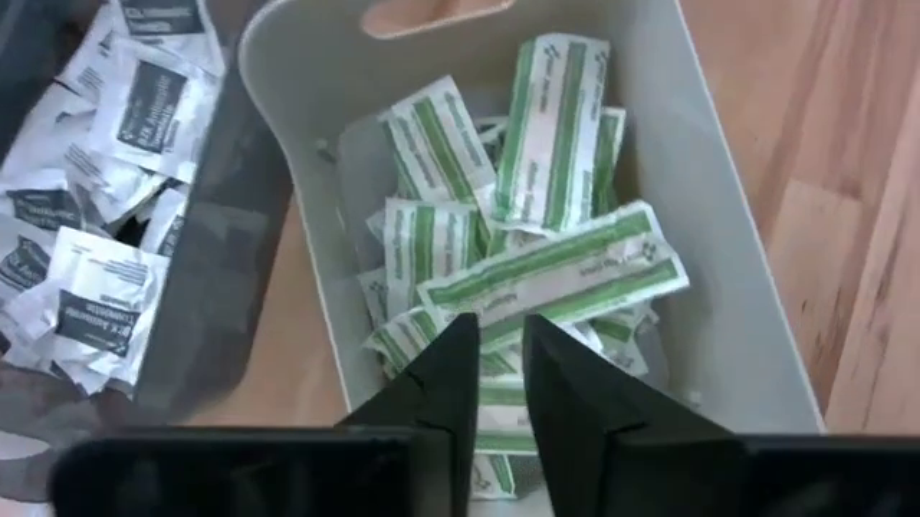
Query: Can you estimate how wide the green-and-white strip packet at 544,187 actually is?
1) 3.4 cm 2) 1.1 cm 3) 1.9 cm 4) 0.6 cm
Result: 1
Query: Give me the range from the camera to the green-and-white strip packet at 544,187.
1) 37.2 cm 2) 17.0 cm
Result: 2
Query: How far is the white bin from where the picture was taken?
1) 39.0 cm 2) 17.9 cm
Result: 2
